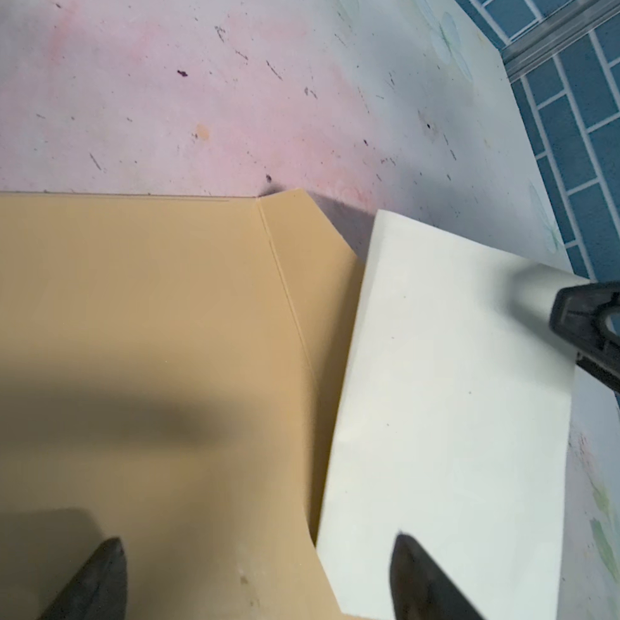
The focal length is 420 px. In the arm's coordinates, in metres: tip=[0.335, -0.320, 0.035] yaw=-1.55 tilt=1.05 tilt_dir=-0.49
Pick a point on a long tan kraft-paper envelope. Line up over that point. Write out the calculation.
Long tan kraft-paper envelope: at (142, 328)
Spot straight below the gripper: (189, 548)
Gap right in the image ≈ -0.019 m
Gap up in the image ≈ 0.052 m
Image right, in the arm's axes = (cos(yaw), sin(yaw)) = (cos(-1.55), sin(-1.55)) = (0.021, -1.000)
Image up, in the arm's axes = (-sin(yaw), cos(yaw)) = (1.000, 0.021)
Move = gap right × image right + gap up × image up = -0.019 × (0.021, -1.000) + 0.052 × (1.000, 0.021) = (0.052, 0.020) m
Target = tip + move = (0.335, -0.320) + (0.052, 0.020) = (0.387, -0.300) m
Length of the move = √(0.052² + 0.020²) = 0.056 m
Lined up before moving (within 0.02 m)? 0.056 ≥ 0.02, so no
